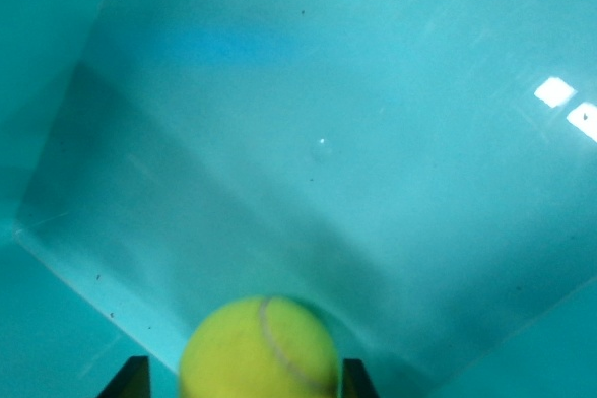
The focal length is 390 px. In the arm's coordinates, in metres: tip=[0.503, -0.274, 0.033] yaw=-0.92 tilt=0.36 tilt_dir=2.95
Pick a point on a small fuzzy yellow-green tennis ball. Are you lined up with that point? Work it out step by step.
Small fuzzy yellow-green tennis ball: at (259, 373)
Where the gripper would land: (248, 373)
Offset right in the image: about 0.009 m
Offset up in the image: about 0.010 m
Image right, in the arm's axes = (cos(yaw), sin(yaw)) = (cos(-0.92), sin(-0.92)) = (0.606, -0.796)
Image up, in the arm's axes = (-sin(yaw), cos(yaw)) = (0.796, 0.606)
Move = offset right * image right + offset up * image up = 0.009 * (0.606, -0.796) + 0.010 * (0.796, 0.606) = (0.013, -0.001) m
New position = tip + move = (0.503, -0.274) + (0.013, -0.001) = (0.516, -0.275) m
Length of the move = sqrt(0.013^2 + (-0.001)^2) = 0.013 m
Lined up (within 0.02 m)? 0.013 < 0.02, so yes
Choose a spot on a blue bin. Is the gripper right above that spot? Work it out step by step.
Blue bin: at (372, 154)
Where the gripper would land: (248, 373)
Offset right in the image: about 0.044 m
Offset up in the image: about 0.087 m
Image right, in the arm's axes = (cos(yaw), sin(yaw)) = (cos(-0.92), sin(-0.92)) = (0.606, -0.796)
Image up, in the arm's axes = (-sin(yaw), cos(yaw)) = (0.796, 0.606)
Move = offset right * image right + offset up * image up = 0.044 * (0.606, -0.796) + 0.087 * (0.796, 0.606) = (0.096, 0.018) m
New position = tip + move = (0.503, -0.274) + (0.096, 0.018) = (0.599, -0.256) m
Length of the move = sqrt(0.096^2 + 0.018^2) = 0.098 m
Lined up (within 0.02 m)? 0.098 >= 0.02, so no
